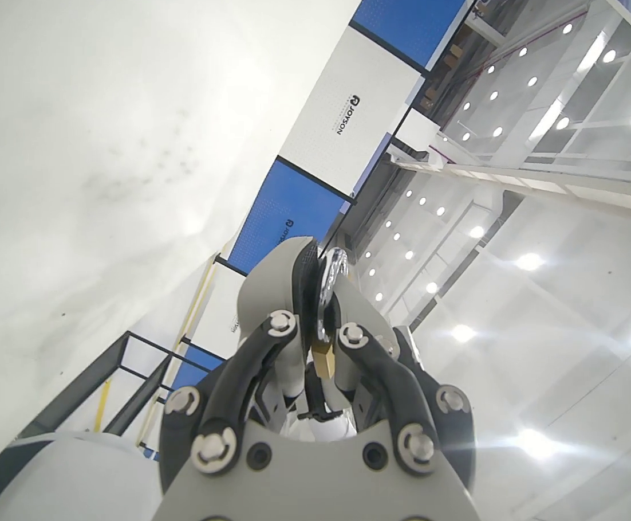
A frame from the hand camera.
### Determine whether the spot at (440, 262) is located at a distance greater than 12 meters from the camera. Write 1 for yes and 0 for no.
0

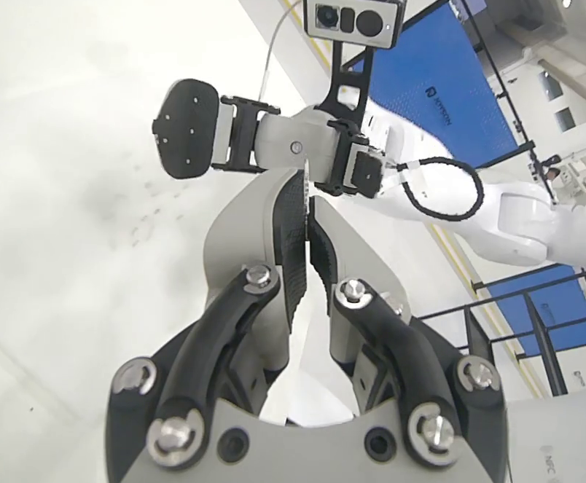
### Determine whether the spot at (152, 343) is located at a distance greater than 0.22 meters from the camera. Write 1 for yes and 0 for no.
1

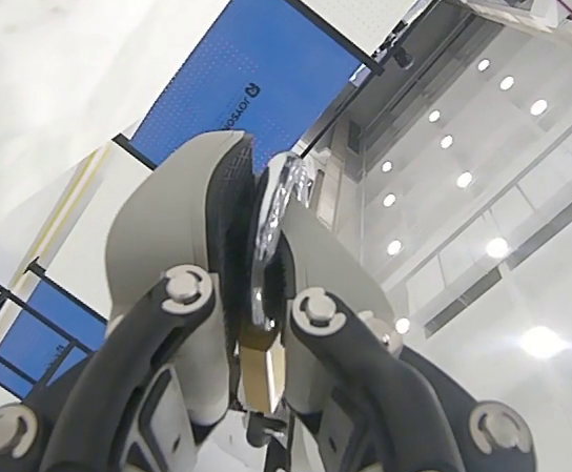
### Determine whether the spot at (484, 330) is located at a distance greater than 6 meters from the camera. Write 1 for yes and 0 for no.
1

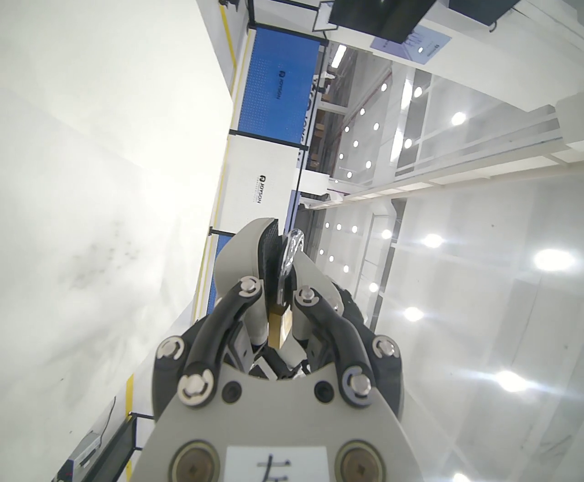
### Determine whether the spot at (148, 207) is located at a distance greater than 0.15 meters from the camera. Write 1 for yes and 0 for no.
1

